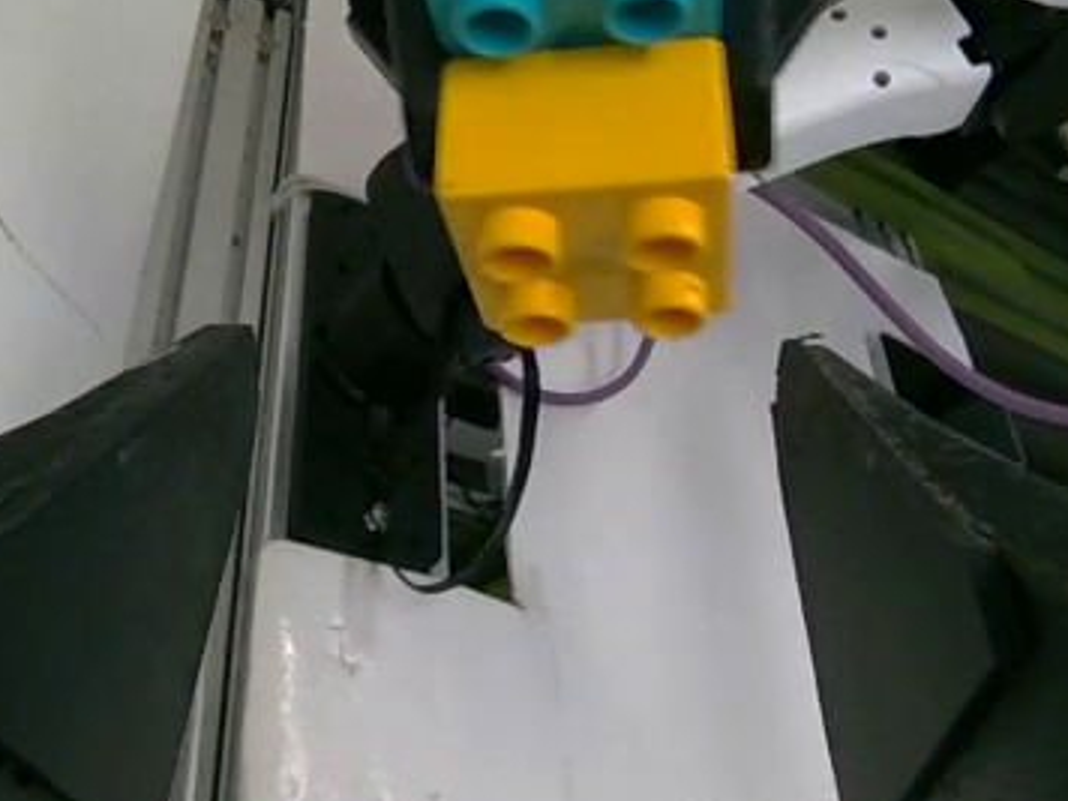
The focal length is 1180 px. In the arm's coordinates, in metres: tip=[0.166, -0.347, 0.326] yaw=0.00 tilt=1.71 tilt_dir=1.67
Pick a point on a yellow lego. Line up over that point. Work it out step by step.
Yellow lego: at (586, 163)
Spot straight below the gripper: (507, 364)
Gap right in the image ≈ -0.011 m (as if seen from straight overhead; perspective puts the point's pixel right of the landing spot)
Gap up in the image ≈ -0.003 m
Image right, in the arm's axes = (cos(yaw), sin(yaw)) = (cos(0.00), sin(0.00)) = (1.000, 0.000)
Image up, in the arm's axes = (-sin(yaw), cos(yaw)) = (0.000, 1.000)
Move = gap right × image right + gap up × image up = -0.011 × (1.000, 0.000) + (-0.003) × (0.000, 1.000) = (-0.011, -0.003) m
Goal = tip + move = (0.166, -0.347) + (-0.011, -0.003) = (0.155, -0.350) m
Length of the move = √((-0.011)² + (-0.003)²) = 0.011 m
Lined up to begin with (within 0.02 m)? 0.011 < 0.02, so yes
